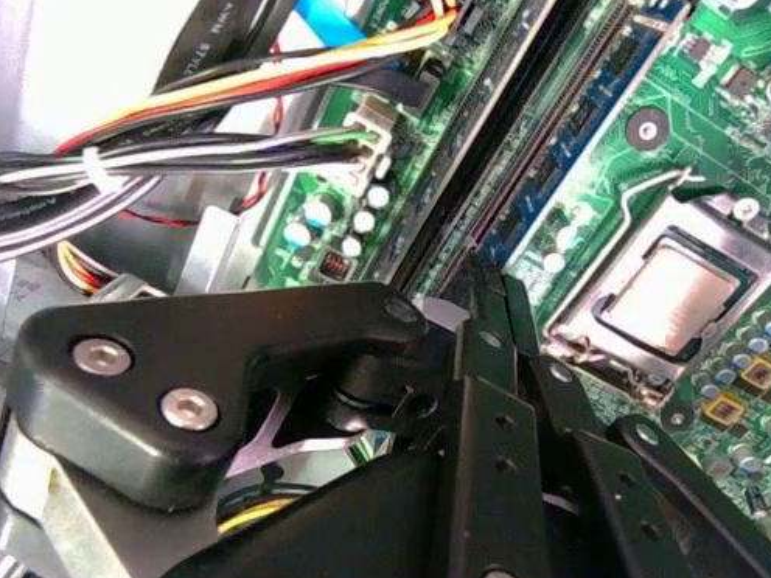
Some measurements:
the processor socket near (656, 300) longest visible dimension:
2.6 inches.
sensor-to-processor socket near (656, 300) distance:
7.6 inches.
